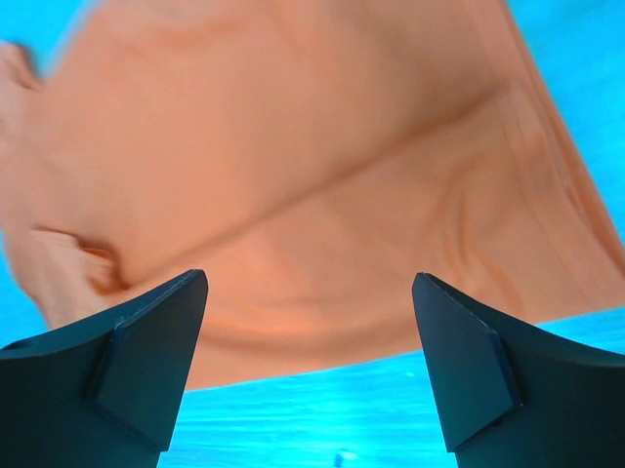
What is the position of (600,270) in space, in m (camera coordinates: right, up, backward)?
(0.140, -0.018, -0.185)

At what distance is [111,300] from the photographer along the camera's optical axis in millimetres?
380

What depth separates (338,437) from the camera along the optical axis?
30.1cm

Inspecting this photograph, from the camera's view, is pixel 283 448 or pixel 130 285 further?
pixel 130 285

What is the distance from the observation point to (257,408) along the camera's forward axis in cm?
33.9

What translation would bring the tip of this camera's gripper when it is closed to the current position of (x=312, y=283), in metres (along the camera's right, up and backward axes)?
(0.001, -0.017, -0.120)

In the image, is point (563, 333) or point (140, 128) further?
point (140, 128)

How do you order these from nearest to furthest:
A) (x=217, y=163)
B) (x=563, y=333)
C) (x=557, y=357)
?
(x=557, y=357) < (x=563, y=333) < (x=217, y=163)

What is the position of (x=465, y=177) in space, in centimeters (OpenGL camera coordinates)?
(8.0, 2.9, -20.1)

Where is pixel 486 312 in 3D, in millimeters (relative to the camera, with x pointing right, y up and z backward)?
(45, -20, -99)

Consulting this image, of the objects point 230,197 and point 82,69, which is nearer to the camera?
point 230,197

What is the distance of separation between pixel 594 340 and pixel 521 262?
0.053m

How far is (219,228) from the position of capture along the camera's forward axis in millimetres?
295

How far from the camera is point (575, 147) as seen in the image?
0.175m

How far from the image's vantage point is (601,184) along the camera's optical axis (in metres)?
0.175

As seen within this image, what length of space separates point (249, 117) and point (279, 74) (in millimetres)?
36

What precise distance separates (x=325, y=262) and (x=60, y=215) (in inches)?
12.38

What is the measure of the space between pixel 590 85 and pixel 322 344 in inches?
8.64

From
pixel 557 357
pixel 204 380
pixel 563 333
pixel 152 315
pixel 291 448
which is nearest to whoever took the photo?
pixel 557 357

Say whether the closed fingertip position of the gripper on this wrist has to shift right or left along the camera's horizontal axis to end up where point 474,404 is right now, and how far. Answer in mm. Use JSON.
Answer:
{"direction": "right", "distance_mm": 42}

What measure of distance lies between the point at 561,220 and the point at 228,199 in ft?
0.687

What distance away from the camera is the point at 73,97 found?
0.336 metres

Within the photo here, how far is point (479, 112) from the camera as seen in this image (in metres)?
0.189

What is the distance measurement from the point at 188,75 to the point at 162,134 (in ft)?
0.172

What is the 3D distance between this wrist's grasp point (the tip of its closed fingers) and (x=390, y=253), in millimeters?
99

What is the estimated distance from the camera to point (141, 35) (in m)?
0.279

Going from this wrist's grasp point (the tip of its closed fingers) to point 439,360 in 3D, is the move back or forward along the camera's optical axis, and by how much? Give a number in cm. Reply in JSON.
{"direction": "back", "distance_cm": 3.2}
